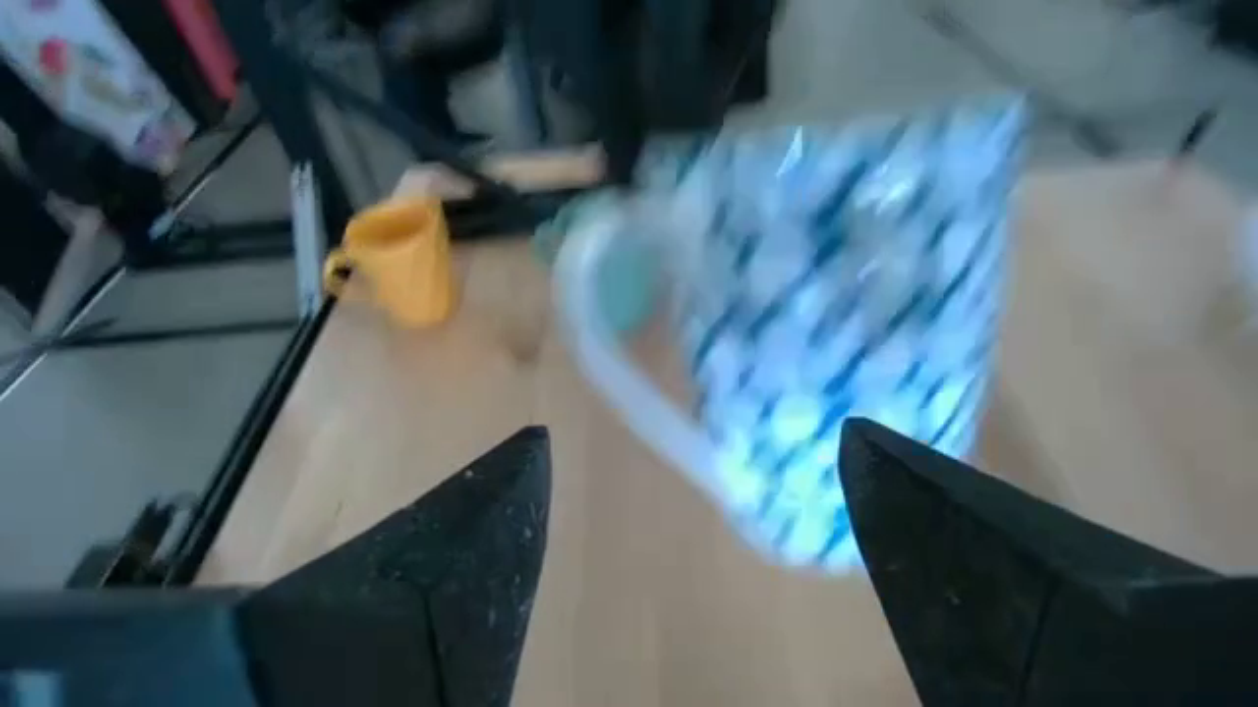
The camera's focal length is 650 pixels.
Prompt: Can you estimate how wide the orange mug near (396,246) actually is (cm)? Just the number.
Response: 11.1

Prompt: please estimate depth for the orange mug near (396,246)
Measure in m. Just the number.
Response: 0.557

